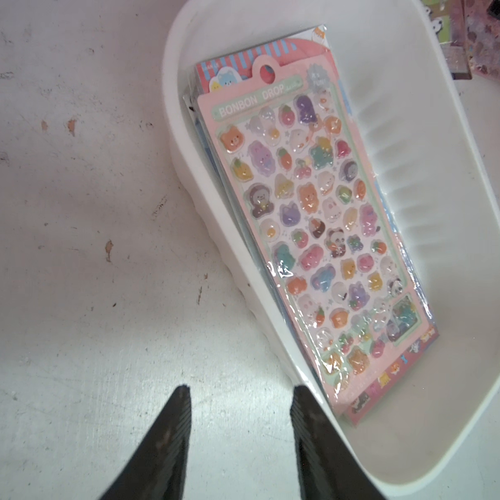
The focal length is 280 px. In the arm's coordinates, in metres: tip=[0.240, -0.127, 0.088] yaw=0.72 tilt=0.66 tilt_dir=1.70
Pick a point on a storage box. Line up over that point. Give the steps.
Storage box: pixel (414, 181)
Where the gripper would land: (188, 346)
Offset right in the image ≈ 0.157 m
Offset up in the image ≈ 0.100 m
Image right, in the arm's axes = (cos(yaw), sin(yaw)) = (cos(0.72), sin(0.72)) = (0.752, 0.659)
Image up, in the arm's axes = (-sin(yaw), cos(yaw)) = (-0.659, 0.752)
Move = offset right × image right + offset up × image up = 0.157 × (0.752, 0.659) + 0.100 × (-0.659, 0.752) = (0.052, 0.179) m
New position = tip + move = (0.240, -0.127) + (0.052, 0.179) = (0.292, 0.052) m
Distance to move = √(0.052² + 0.179²) = 0.186 m
Already lined up (within 0.02 m)? 0.186 ≥ 0.02, so no
